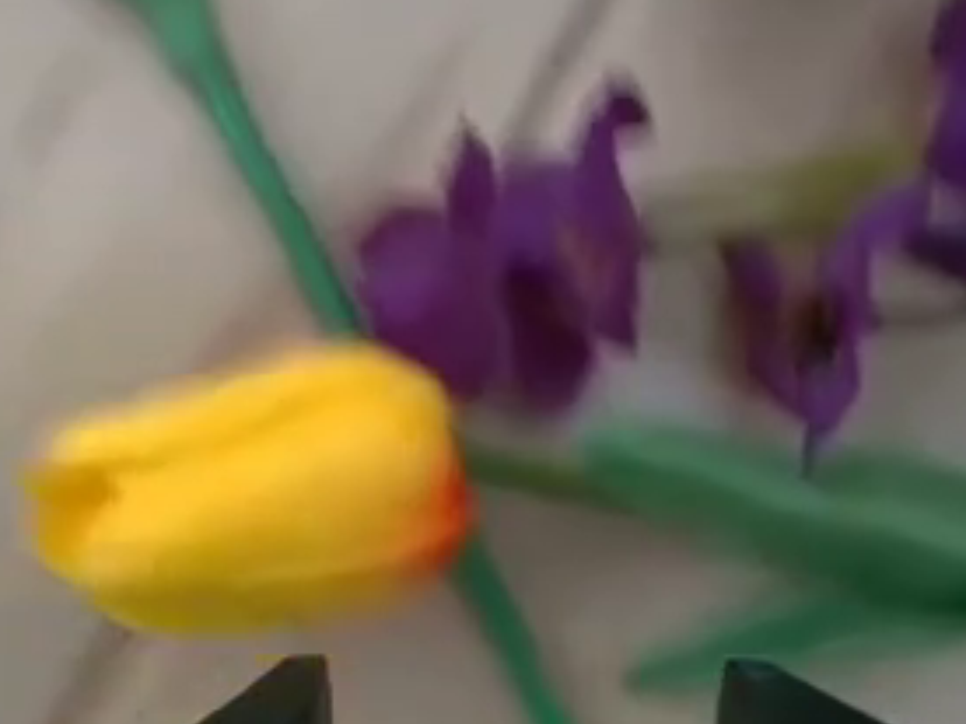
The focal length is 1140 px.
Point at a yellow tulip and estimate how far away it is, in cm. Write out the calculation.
Pixel: (250, 501)
Opposite edges: (35, 552), (452, 447)
Span in pixels = √((452 - 35)² + (552 - 447)²) = 430 px
True span ≈ 4.3 cm
Distance from the camera = focal length · true span / span in pixels = 1140 · 4.3 / 430 = 11.4 cm
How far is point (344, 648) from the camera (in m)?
0.149
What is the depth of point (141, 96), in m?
0.147
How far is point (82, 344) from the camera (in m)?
0.147
